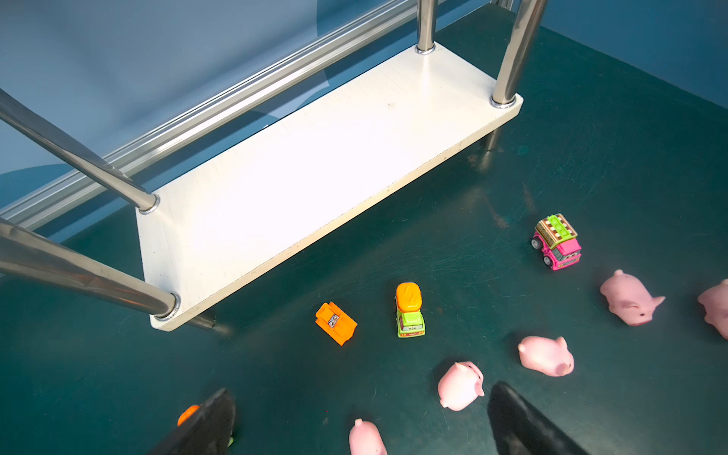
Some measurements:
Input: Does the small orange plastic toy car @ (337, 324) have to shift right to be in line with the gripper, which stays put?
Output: yes
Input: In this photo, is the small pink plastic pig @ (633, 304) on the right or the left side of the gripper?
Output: right
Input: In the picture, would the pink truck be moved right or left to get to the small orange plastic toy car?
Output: left
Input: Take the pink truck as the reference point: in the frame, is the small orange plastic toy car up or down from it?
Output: down
